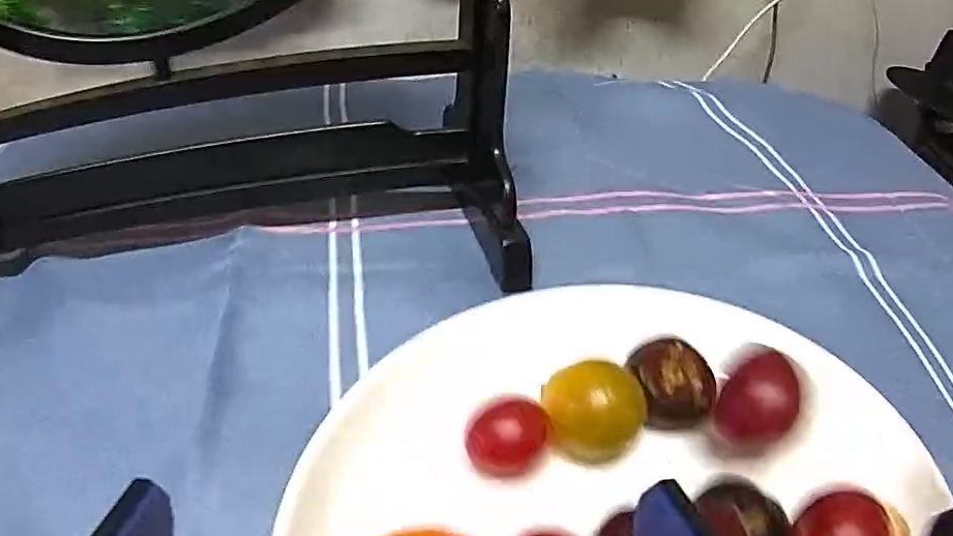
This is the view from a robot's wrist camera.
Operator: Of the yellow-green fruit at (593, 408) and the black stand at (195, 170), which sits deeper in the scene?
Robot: black stand
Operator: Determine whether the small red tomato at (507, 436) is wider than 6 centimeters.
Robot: no
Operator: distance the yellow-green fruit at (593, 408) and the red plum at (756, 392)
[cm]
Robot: 6.2
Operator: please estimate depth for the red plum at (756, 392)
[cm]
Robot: 20.4
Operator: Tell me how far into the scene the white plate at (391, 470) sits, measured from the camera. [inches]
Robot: 8.8
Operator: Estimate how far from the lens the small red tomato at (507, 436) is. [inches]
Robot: 8.6
